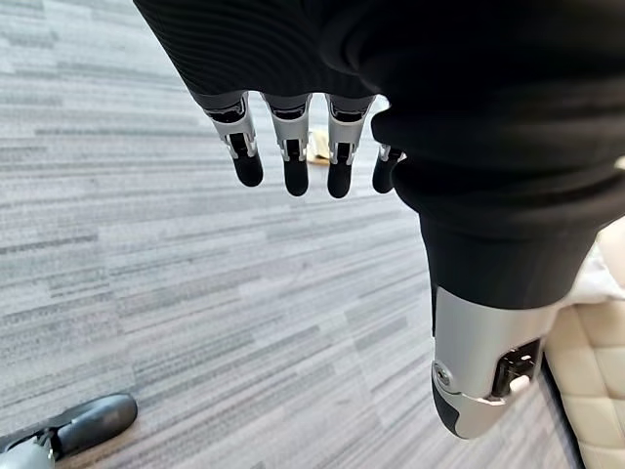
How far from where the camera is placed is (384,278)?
94.6 centimetres

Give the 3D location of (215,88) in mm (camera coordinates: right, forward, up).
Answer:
(-28, 84, 45)

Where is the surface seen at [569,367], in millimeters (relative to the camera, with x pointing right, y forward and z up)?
(928, 1128, -425)

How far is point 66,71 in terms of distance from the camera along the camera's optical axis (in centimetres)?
61.2

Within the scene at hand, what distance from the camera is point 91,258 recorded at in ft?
1.804

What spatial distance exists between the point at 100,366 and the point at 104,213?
276 mm

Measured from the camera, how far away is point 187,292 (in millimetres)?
616

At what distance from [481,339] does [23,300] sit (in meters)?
0.658

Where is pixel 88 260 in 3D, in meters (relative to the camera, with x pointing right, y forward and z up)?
(-0.408, 0.546, -0.014)

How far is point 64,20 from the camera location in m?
0.633

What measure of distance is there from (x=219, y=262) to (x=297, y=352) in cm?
27.5

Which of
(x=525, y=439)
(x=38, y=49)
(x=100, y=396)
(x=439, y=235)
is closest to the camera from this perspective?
(x=439, y=235)

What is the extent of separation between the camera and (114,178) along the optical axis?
23.86 inches

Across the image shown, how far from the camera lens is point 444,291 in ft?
0.239

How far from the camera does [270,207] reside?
77.9 centimetres

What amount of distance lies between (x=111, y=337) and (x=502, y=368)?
62.3cm

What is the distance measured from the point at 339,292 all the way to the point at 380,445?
1.297ft

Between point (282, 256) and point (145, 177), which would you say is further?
point (282, 256)

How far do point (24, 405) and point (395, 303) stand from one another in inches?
32.94

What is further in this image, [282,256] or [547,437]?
[547,437]

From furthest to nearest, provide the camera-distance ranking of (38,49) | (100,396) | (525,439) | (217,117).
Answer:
(525,439) > (38,49) > (100,396) > (217,117)

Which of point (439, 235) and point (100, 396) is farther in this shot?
point (100, 396)

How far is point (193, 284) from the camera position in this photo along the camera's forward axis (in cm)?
62.7
